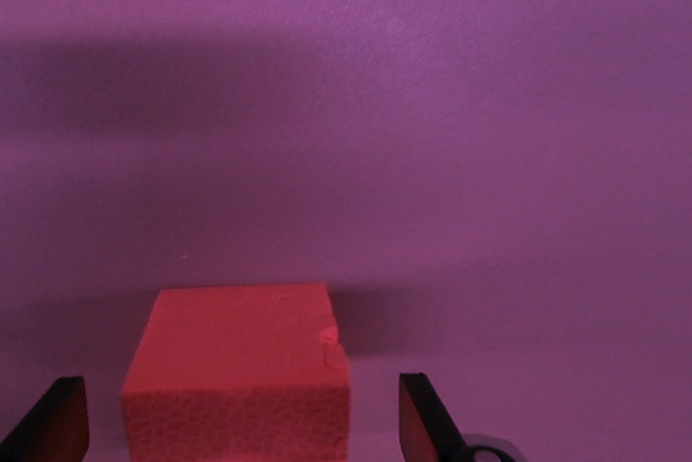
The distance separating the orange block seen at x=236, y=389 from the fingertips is 0.034 metres.
